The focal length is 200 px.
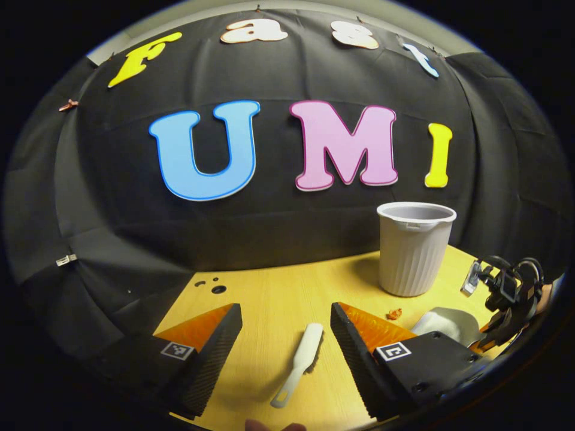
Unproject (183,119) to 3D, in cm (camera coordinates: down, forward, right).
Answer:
(-28.1, 37.8, -26.3)

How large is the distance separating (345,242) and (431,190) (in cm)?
41.1

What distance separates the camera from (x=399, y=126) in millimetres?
472

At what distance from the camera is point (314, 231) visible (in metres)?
0.550

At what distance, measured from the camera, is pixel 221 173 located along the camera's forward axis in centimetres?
44.6

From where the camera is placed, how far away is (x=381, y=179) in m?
0.520

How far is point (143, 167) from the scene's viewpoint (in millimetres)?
399

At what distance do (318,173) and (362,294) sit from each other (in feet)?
1.237

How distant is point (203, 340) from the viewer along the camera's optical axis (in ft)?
0.257

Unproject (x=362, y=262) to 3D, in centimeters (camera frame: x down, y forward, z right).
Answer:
(17.7, 58.7, 25.0)

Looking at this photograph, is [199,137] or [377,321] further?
[199,137]

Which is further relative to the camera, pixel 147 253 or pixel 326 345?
pixel 147 253

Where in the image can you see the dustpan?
[448,323]

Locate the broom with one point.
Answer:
(298, 366)

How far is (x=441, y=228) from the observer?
1.019 feet

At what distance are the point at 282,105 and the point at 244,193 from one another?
27.7cm

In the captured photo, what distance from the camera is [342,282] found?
0.494 meters

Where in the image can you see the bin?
(414,248)

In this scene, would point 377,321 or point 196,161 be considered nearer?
point 377,321

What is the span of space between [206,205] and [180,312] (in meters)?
0.342
